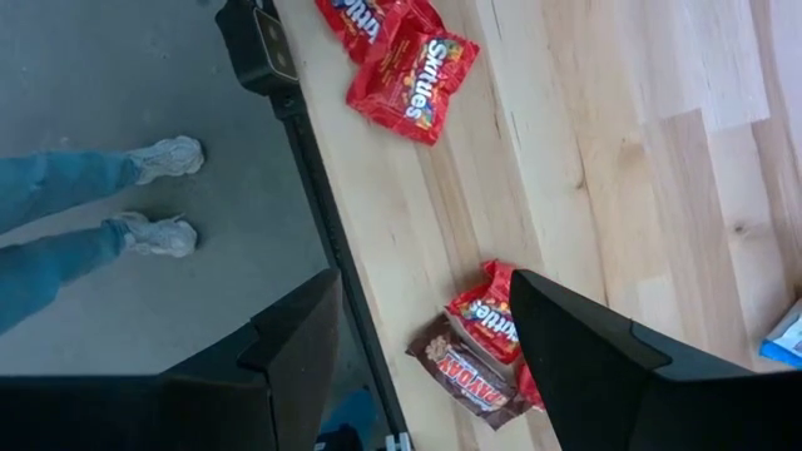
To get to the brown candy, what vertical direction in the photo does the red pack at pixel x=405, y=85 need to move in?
Down
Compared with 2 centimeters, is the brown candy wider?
Yes
